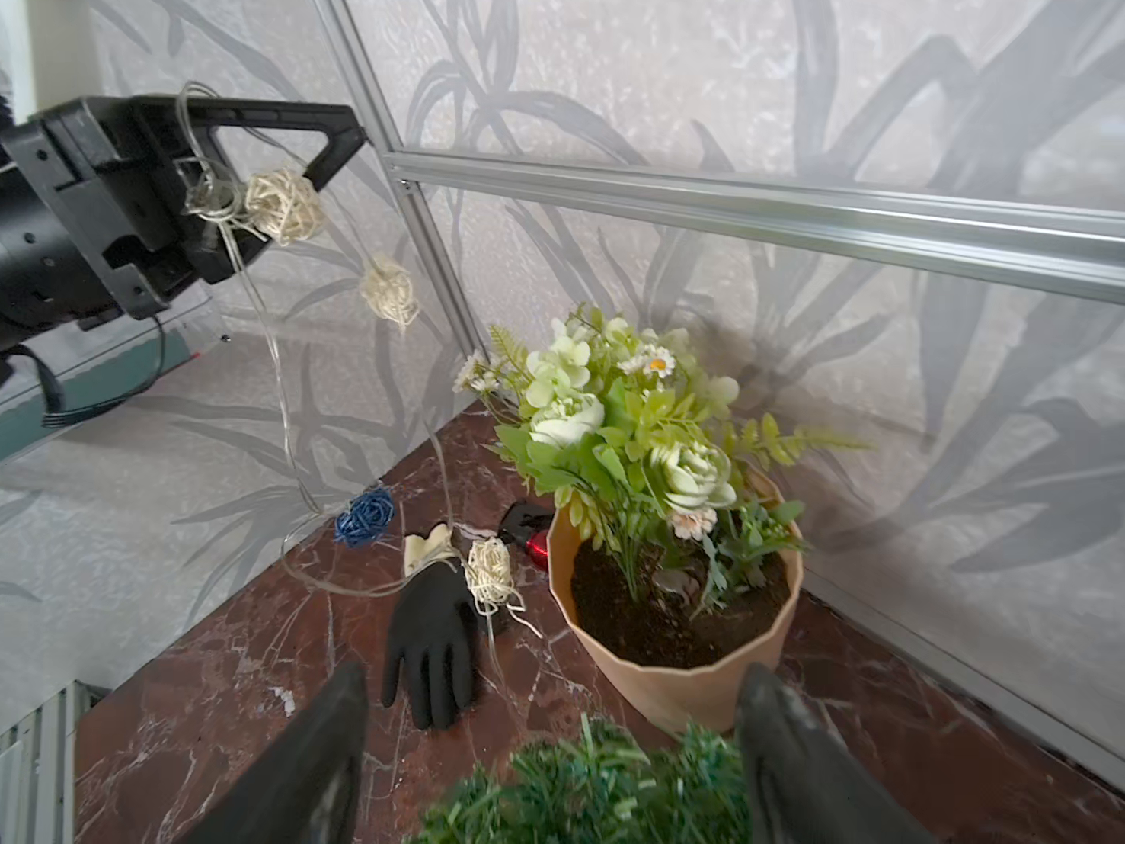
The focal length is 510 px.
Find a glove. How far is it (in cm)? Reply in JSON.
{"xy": [429, 629], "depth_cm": 58.7}
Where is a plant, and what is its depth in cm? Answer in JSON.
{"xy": [592, 791], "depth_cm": 20.3}
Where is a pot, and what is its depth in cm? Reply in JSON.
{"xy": [673, 696], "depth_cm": 36.9}
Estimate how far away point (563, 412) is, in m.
0.360
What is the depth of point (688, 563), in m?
0.446
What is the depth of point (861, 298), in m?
0.360
